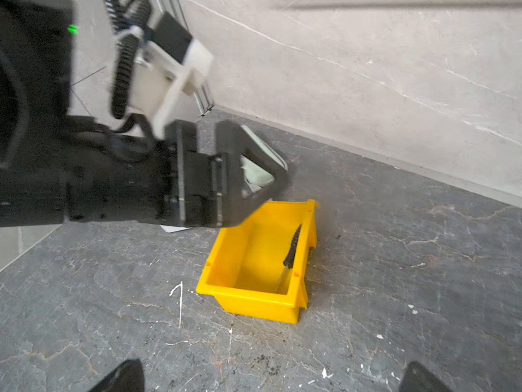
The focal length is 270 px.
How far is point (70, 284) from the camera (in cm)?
46.9
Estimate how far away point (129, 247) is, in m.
0.493
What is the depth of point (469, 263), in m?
0.342
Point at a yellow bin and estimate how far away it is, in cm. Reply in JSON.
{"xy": [244, 263], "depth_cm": 41.3}
